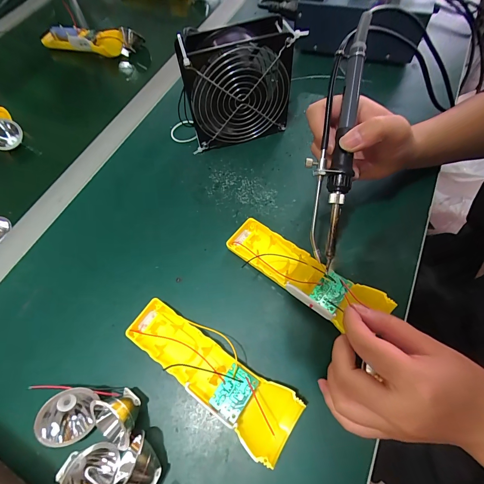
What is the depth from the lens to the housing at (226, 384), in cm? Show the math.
Edge pixels: (148, 303), (287, 439)
Actual span across the line of sight ≈ 17.1 cm
Span in the image = √((287 − 148)² + (439 − 303)²) = 194 px
Focal length ≈ 280 px
Distance from the camera = focal length × actual span ÷ span in the image = 280 × 17.1 ÷ 194 = 24.7 cm
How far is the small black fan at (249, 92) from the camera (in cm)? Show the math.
Edge pixels: (239, 22), (239, 144)
Actual span across the line of sight ≈ 14.5 cm
Span in the image = 144 − 22 = 122 px
Distance from the camera = focal length × actual span ÷ span in the image = 280 × 14.5 ÷ 122 = 33.3 cm
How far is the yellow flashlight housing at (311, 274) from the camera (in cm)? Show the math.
Edge pixels: (238, 229), (389, 313)
Actual span across the line of sight ≈ 16.9 cm
Span in the image = √((389 − 238)² + (313 − 229)²) = 173 px
Distance from the camera = focal length × actual span ÷ span in the image = 280 × 16.9 ÷ 173 = 27.4 cm
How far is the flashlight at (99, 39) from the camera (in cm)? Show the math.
Edge pixels: (40, 39), (144, 42)
Actual span across the line of sight ≈ 18.7 cm
Span in the image = √((144 − 40)² + (42 − 39)²) = 104 px
Distance from the camera = focal length × actual span ÷ span in the image = 280 × 18.7 ÷ 104 = 50.3 cm
